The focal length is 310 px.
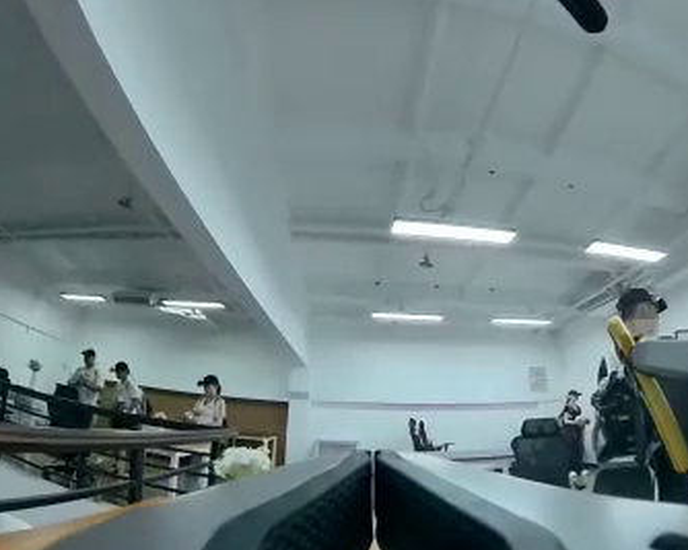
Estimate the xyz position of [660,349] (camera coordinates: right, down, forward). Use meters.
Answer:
(0.250, 0.054, 0.171)

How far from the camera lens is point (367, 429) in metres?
5.989

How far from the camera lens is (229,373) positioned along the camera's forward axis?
21.152 ft

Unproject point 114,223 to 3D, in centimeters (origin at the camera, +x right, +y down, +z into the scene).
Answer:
(-365.3, -87.2, 443.1)

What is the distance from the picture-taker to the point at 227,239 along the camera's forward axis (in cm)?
225.3

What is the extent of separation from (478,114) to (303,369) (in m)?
5.608

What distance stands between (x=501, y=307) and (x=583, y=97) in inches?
171.58

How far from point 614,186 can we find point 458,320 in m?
4.006

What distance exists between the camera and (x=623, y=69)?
2.004m

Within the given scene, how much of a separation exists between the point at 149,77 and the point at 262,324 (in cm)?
292.6

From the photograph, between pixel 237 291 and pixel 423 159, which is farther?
pixel 423 159

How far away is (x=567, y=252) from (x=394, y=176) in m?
3.115

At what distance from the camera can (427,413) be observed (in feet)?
19.771

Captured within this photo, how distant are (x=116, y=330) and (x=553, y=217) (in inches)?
361.07

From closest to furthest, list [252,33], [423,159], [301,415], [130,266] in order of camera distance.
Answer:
[252,33]
[423,159]
[130,266]
[301,415]

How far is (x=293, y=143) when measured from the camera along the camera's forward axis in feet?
10.788

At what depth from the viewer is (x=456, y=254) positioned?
479.0cm

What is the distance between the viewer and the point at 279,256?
3816 mm

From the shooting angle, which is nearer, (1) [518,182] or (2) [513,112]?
(2) [513,112]

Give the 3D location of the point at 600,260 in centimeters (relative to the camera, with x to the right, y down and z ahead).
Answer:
(425.9, -33.0, 423.1)

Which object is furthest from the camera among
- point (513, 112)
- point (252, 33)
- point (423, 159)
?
point (423, 159)

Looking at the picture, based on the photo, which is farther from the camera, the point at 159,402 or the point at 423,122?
the point at 159,402

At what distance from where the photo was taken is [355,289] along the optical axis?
6007mm
